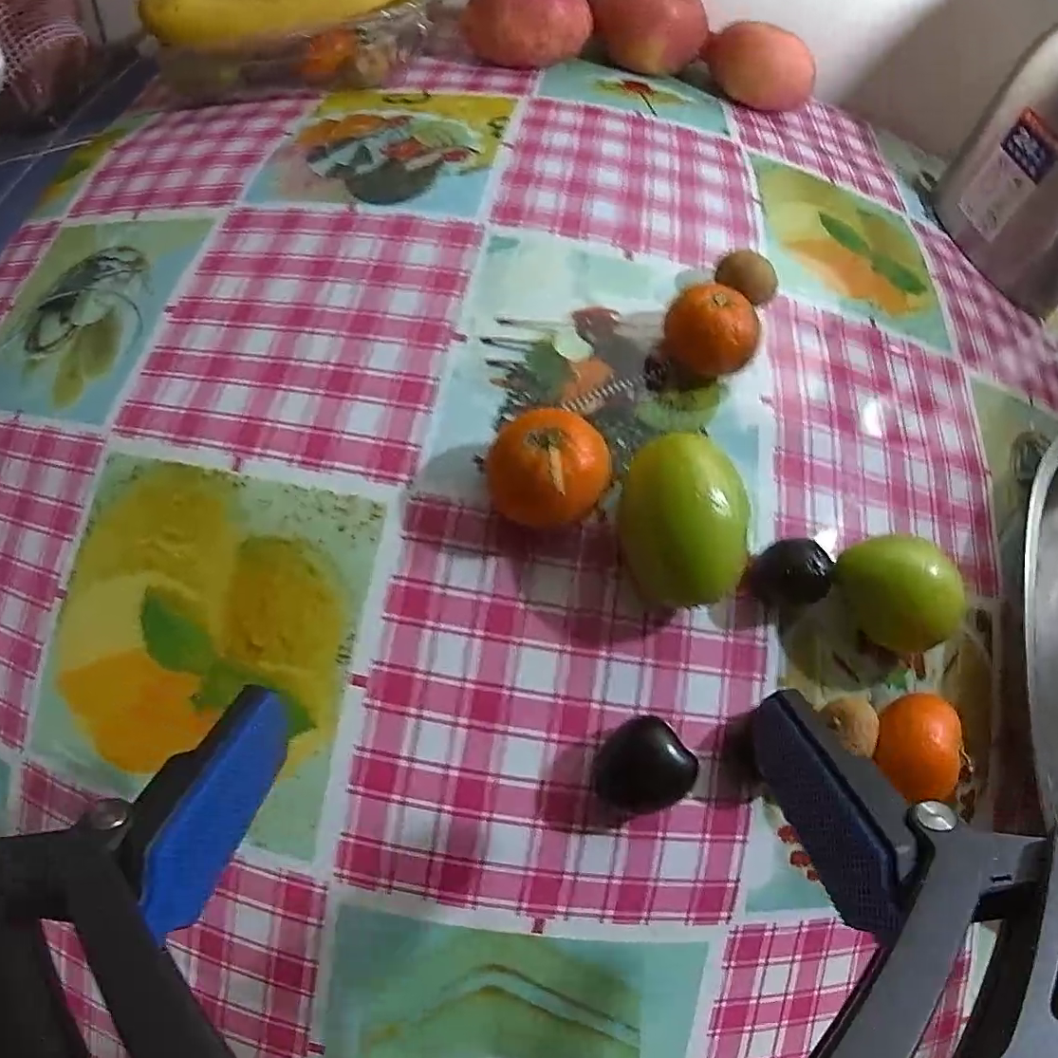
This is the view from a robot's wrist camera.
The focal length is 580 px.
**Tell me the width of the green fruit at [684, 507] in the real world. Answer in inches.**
1.5

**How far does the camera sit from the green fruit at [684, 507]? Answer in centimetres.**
15.1

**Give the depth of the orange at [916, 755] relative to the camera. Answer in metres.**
0.134

